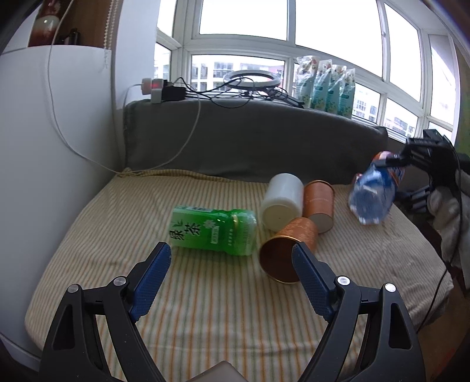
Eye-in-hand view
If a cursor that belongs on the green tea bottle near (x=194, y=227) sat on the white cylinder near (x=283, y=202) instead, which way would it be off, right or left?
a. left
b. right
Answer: b.
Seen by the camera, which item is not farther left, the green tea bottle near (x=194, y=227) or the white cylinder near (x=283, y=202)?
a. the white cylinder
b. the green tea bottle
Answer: a.
